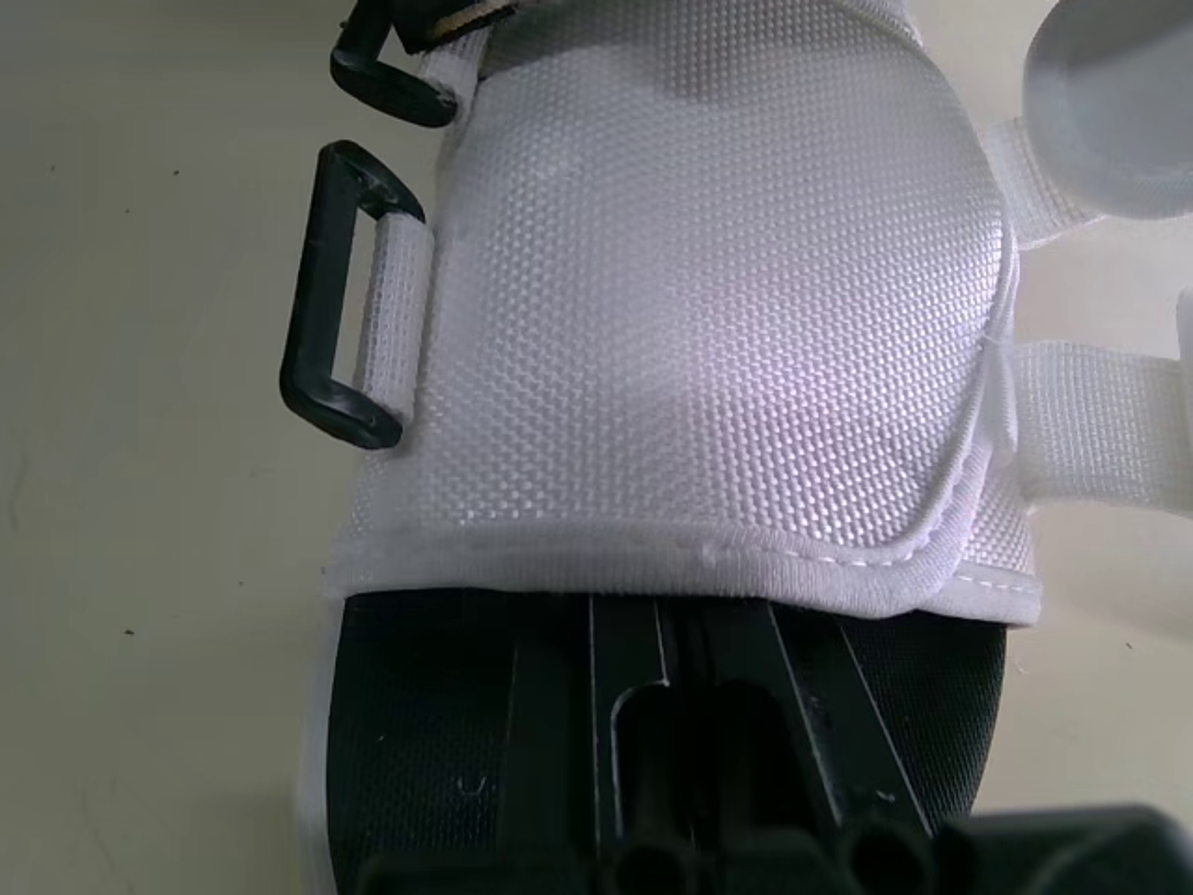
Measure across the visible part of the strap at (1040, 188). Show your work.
True size ~ 2.0 cm
Endpoints: (1009, 121), (1062, 234)
Size in pixels = sqrt((1062 - 1009)**2 + (234 - 121)**2) = 125 px
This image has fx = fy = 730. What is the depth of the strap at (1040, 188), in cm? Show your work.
Distance = focal length * true size / size in pixels = 730 * 2.0 / 125 = 11.7 cm
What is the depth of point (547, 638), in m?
0.069
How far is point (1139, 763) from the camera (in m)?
0.156
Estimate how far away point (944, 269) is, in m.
0.094
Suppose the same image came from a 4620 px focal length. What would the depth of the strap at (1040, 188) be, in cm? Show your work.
Distance = focal length * true size / size in pixels = 4620 * 2.0 / 125 = 73.9 cm
